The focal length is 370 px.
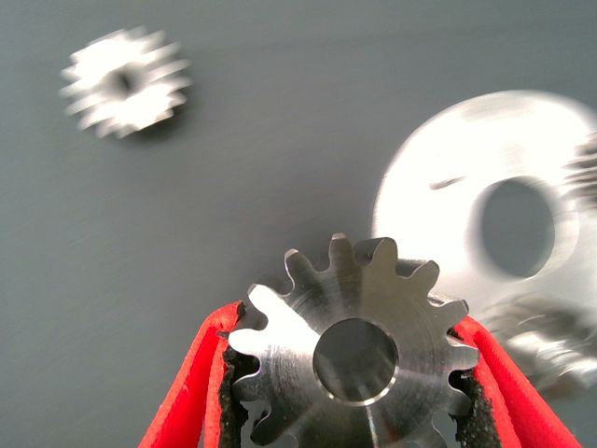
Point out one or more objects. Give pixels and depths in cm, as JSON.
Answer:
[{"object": "smaller gear", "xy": [125, 82], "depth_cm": 16.6}, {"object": "round steel plate", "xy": [439, 187], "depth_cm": 18.7}, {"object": "larger gear", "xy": [359, 351], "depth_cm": 7.4}]

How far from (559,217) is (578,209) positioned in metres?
0.011

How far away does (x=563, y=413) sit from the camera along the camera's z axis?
19.2cm

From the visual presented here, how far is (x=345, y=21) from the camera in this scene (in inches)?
7.25

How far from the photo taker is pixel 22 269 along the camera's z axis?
0.562ft

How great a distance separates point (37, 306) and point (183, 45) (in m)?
0.144

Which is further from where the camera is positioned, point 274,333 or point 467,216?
point 467,216

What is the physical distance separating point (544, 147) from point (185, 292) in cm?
19.9

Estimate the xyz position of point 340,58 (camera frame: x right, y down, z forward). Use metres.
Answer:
(0.018, -0.086, 0.184)

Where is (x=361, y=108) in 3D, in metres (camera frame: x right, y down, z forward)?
(0.029, -0.061, 0.185)

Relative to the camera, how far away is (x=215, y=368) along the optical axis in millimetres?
73

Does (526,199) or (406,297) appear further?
(526,199)

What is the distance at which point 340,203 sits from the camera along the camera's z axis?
0.184 metres

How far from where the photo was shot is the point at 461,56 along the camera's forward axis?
0.189 metres

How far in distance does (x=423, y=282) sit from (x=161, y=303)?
0.142m

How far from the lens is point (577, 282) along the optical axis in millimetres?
191

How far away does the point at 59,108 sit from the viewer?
173 mm
